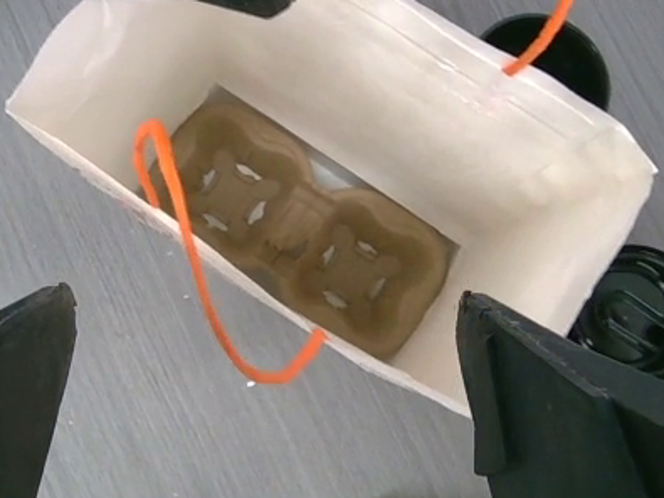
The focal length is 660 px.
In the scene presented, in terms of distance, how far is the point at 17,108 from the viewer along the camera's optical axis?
22.8 centimetres

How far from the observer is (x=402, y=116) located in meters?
0.337

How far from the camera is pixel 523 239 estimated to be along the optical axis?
35.4 cm

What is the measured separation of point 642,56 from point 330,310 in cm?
32.8

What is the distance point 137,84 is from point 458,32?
0.526 feet

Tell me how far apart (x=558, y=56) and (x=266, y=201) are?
0.224 metres

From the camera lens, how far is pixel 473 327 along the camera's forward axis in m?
0.140

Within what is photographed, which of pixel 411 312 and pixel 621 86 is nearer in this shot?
pixel 411 312

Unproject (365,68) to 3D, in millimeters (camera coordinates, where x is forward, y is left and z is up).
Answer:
(310, -15, 85)

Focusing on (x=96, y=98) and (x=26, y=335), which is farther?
(x=96, y=98)

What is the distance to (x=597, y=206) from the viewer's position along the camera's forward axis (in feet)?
0.912

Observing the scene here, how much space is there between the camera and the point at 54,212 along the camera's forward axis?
1.587 ft

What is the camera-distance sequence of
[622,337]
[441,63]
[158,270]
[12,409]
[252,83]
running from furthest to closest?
[158,270] → [622,337] → [252,83] → [441,63] → [12,409]

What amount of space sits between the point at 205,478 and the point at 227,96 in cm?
27.9

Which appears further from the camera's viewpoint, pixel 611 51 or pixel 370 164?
pixel 611 51

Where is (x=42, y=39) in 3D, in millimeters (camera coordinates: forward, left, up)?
(491, 227, 164)

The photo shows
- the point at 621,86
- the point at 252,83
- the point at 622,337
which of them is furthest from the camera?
the point at 621,86

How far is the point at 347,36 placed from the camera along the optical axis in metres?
0.291

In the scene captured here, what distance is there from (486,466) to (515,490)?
0.046ft

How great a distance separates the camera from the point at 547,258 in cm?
30.1

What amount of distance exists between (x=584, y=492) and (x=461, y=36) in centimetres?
19.7

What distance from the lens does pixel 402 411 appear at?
0.504 m

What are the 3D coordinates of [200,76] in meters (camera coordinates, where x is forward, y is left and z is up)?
(0.415, 0.085, 0.111)
